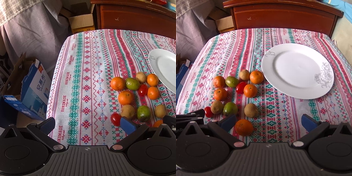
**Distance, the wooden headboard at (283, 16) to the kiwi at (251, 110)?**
approx 37.1 centimeters

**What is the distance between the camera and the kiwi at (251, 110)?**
Depth: 18.4 centimeters.

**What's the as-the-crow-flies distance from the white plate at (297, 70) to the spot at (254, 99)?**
roughly 13.5 centimeters

